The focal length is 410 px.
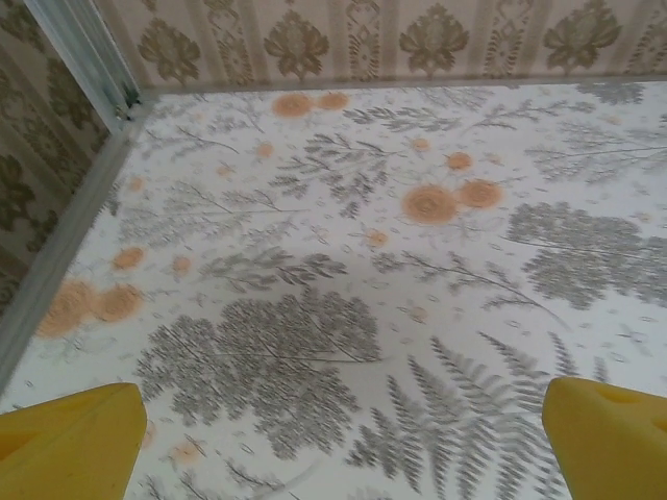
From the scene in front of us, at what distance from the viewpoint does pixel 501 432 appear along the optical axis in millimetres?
220

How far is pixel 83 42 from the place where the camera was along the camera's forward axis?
1.353 ft

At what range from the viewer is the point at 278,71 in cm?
45.2

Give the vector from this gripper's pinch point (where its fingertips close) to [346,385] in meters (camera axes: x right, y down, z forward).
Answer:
(0.004, 0.046, 0.148)

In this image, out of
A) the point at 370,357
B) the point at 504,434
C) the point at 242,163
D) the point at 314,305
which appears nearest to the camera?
the point at 504,434

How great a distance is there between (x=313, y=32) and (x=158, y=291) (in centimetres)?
29.9

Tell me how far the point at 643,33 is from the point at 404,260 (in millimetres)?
341

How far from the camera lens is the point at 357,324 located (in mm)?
264

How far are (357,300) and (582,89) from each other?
0.308 meters

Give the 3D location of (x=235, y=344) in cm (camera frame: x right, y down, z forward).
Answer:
(-6.6, 6.1, 26.3)

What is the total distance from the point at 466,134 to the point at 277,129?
0.570 ft

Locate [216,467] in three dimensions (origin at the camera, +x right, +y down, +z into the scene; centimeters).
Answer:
(-6.7, 12.0, 22.2)

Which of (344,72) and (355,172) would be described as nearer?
(355,172)

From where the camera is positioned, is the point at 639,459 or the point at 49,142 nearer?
the point at 639,459

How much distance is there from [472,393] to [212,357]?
0.529ft

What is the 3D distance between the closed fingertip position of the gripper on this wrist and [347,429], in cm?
15.0

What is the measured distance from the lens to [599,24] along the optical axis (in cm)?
38.2

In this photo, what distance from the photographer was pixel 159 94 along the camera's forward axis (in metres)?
0.465

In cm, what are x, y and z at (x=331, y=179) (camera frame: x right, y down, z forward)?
(-0.4, -6.0, 34.2)

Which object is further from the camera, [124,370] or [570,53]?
[570,53]

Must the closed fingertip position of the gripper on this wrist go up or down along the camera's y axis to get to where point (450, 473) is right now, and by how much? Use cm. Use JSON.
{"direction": "down", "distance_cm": 8.3}

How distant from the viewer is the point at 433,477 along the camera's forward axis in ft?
0.691

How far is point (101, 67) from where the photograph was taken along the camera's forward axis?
1.432 ft

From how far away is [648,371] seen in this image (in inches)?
9.14

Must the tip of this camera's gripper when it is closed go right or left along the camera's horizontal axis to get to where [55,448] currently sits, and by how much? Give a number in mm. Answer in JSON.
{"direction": "left", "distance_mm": 49}

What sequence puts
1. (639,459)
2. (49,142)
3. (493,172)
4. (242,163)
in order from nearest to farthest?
1. (639,459)
2. (493,172)
3. (242,163)
4. (49,142)

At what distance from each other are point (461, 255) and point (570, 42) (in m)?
0.277
